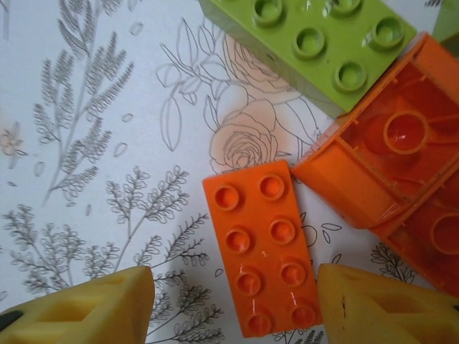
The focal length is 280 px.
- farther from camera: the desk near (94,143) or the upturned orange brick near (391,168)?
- The more distant is the desk.
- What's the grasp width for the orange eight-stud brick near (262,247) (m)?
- It measures about 0.031 m.
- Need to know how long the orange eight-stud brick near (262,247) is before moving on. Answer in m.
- Estimated 0.063 m.
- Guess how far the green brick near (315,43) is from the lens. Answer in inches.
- It's 3.3 in away.
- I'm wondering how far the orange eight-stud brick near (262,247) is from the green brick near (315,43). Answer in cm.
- Estimated: 7.1 cm.
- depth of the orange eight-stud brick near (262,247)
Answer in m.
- I'd estimate 0.102 m.
